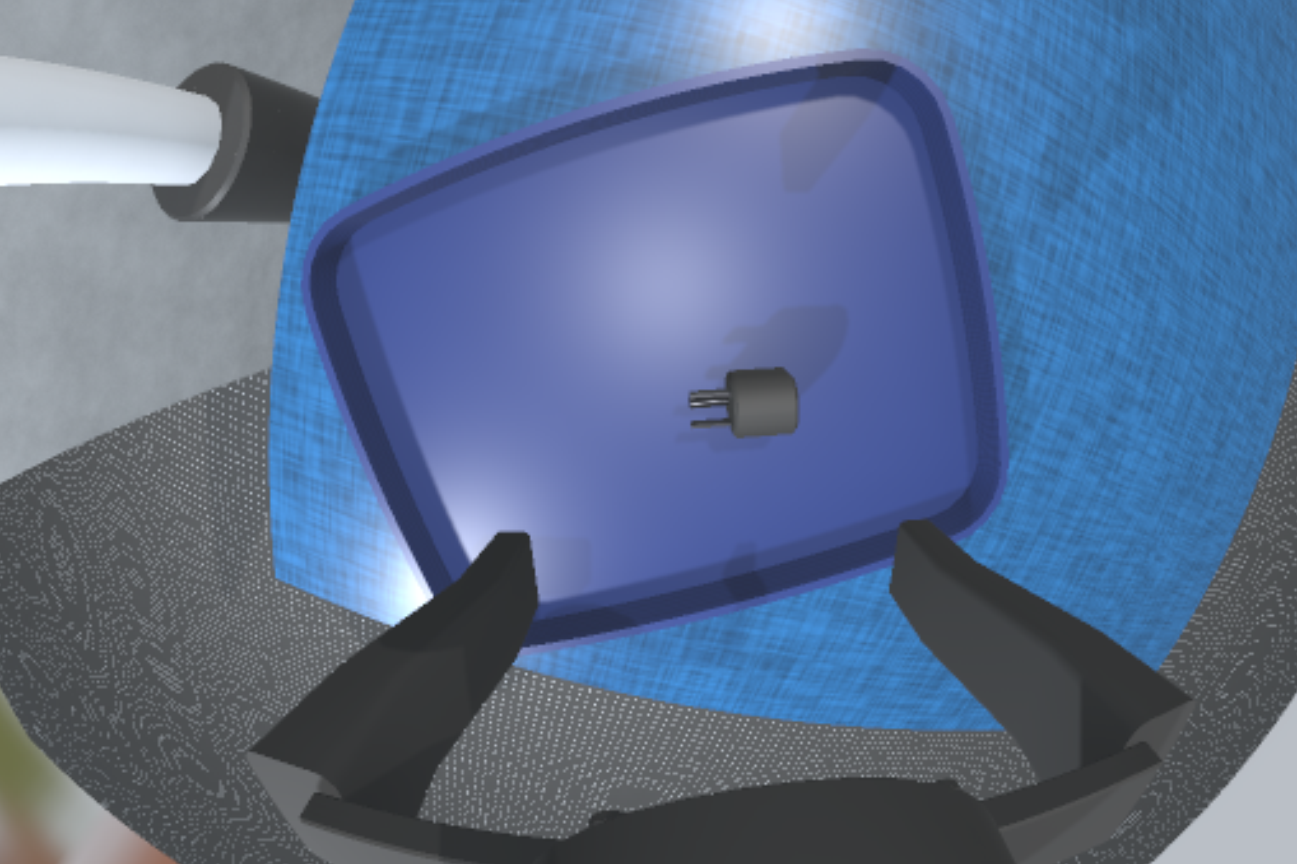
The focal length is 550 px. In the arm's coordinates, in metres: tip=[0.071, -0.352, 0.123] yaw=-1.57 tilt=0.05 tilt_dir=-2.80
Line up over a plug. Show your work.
Plug: pixel (752, 403)
Spot straight below the gripper: (694, 432)
Error right in the image: about 0.020 m
Error up in the image: about 0.022 m
Image right, in the arm's axes = (cos(yaw), sin(yaw)) = (cos(-1.57), sin(-1.57)) = (0.001, -1.000)
Image up, in the arm's axes = (-sin(yaw), cos(yaw)) = (1.000, 0.001)
Move = error right * image right + error up * image up = 0.020 * (0.001, -1.000) + 0.022 * (1.000, 0.001) = (0.022, -0.020) m
New position = tip + move = (0.071, -0.352) + (0.022, -0.020) = (0.093, -0.372) m
Length of the move = sqrt(0.022^2 + (-0.020)^2) = 0.030 m
Lined up before moving (within 0.02 m)? 0.030 >= 0.02, so no
